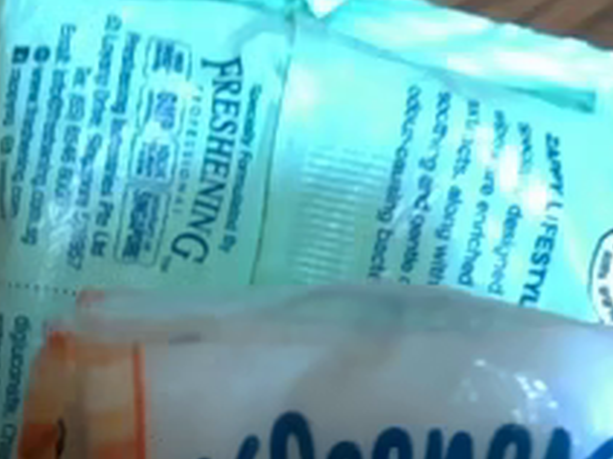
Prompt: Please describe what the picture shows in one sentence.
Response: The picture is a close view of a shiny green package with printed text, partly overlapped by a white package with orange markings and dark blue lettering, with a brown surface visible at the top right.

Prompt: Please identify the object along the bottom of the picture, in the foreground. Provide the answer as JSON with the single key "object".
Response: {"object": "white plastic package with orange markings and dark blue lettering"}

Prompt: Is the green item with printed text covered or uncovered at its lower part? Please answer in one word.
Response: Covered

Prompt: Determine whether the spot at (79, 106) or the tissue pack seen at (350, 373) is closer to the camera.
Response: The tissue pack seen at (350, 373)

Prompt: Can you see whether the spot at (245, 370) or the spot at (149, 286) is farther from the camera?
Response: The spot at (149, 286)

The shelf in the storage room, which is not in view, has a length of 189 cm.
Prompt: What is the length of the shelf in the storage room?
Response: The shelf in the storage room is 189 cm long.

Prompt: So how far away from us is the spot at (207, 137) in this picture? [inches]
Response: 3.6 in

